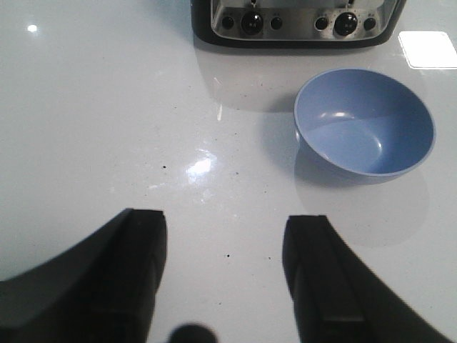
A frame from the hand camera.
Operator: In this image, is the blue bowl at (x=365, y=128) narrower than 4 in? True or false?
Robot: false
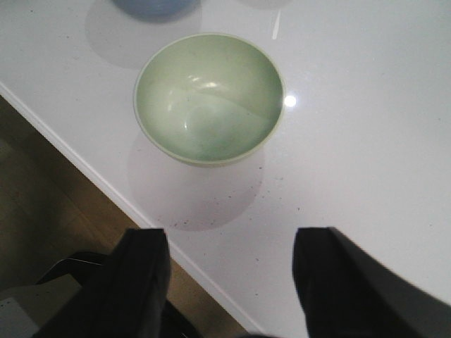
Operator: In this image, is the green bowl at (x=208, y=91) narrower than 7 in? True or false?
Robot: true
